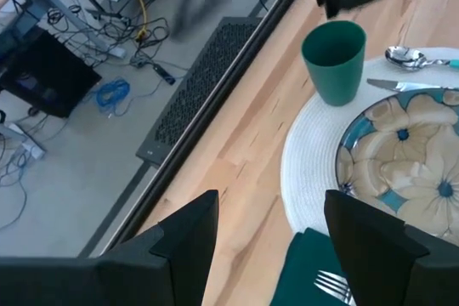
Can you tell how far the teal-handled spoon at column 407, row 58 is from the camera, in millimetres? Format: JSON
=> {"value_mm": 404}
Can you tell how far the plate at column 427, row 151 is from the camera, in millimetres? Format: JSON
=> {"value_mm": 337}
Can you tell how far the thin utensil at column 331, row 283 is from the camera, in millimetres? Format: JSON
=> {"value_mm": 312}
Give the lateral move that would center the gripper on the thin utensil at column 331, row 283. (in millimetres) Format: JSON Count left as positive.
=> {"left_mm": -85}
